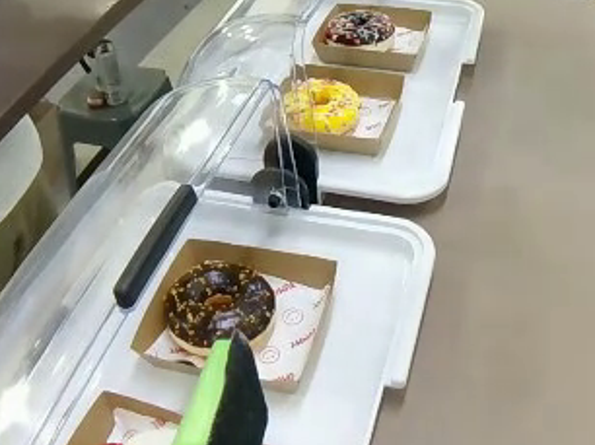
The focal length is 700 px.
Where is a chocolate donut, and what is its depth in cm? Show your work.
Position in the image: (358, 28)
Endpoints: (327, 28), (395, 28)
Size in pixels = 395 − 327 = 68 px
Physical size ≈ 9.3 cm
Depth = focal length × physical size ÷ size in pixels = 700 × 9.3 ÷ 68 = 95.7 cm
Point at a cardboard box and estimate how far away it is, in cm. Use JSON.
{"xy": [407, 18], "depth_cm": 99.8}
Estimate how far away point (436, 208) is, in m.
0.702
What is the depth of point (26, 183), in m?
0.851
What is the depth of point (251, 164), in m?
0.715
